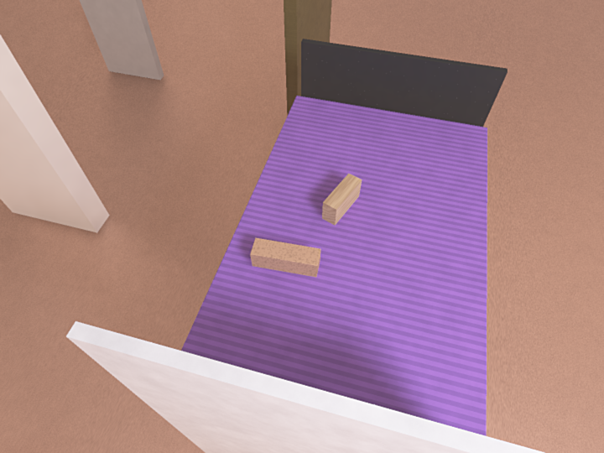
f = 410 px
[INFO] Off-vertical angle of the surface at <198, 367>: 90 degrees
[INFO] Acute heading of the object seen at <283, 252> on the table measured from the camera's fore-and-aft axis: 79 degrees
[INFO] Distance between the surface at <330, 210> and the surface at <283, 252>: 0.165 m
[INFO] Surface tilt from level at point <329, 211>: 89 degrees
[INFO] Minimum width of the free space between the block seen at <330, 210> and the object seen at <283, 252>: 0.109 m
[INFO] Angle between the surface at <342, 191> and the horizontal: 0 degrees
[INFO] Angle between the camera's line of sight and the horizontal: 53 degrees
